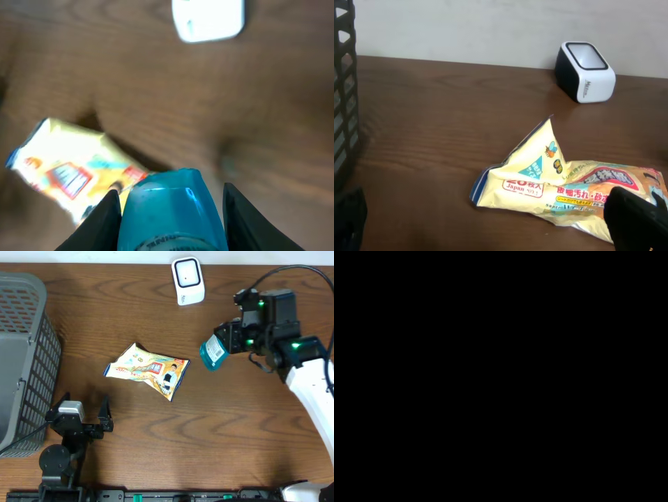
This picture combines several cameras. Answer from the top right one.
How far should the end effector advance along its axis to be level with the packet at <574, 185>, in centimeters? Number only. 12.1
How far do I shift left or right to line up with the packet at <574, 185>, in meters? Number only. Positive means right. +0.091
